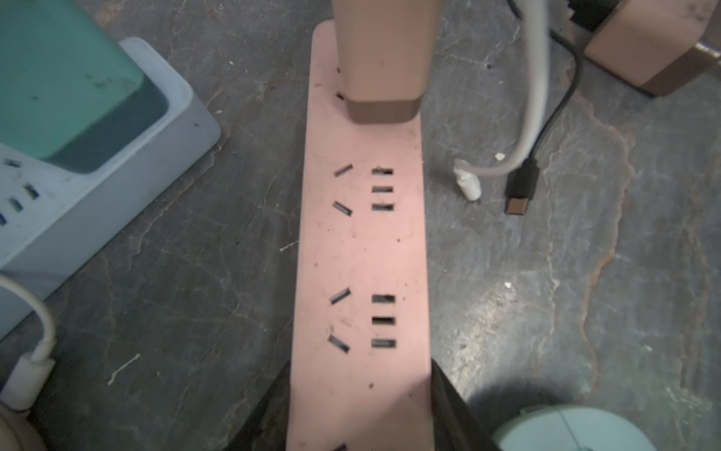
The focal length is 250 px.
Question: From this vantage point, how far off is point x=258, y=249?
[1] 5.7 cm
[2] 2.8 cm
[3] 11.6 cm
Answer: 3

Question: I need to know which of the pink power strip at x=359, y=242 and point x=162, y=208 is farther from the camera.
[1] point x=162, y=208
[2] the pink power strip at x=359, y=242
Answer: 1

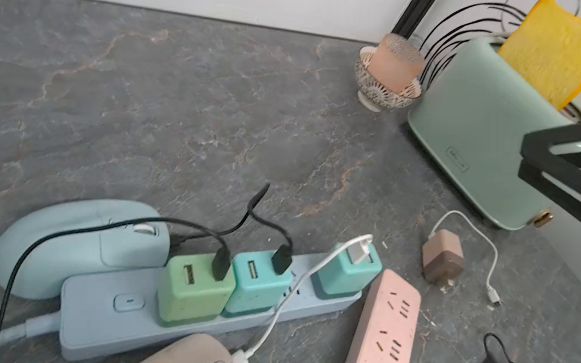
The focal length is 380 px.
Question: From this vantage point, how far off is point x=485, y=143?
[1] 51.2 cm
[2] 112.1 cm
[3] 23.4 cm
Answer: 1

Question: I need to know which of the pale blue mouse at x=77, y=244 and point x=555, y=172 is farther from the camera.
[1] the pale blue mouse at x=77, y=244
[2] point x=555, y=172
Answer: 1

